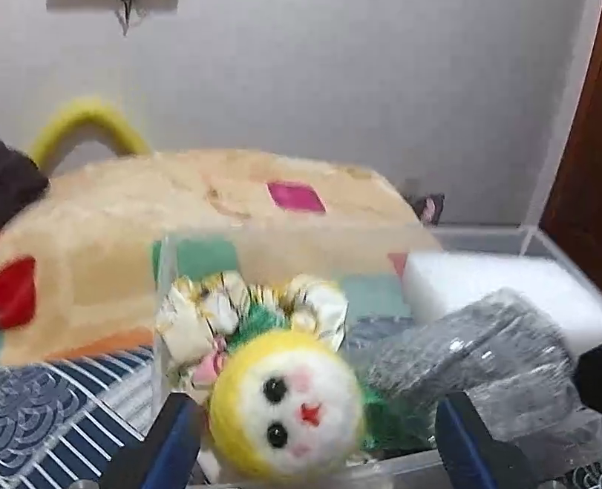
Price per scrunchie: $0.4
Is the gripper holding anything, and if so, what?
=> The gripper doesn't appear to be holding anything; its fingers are apart.
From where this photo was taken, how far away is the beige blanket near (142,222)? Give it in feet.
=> 1.8
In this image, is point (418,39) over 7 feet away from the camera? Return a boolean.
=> false
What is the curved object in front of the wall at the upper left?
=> A yellow arch-shaped object
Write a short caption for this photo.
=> Clear bin of craft items on a bed
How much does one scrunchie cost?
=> $0.4
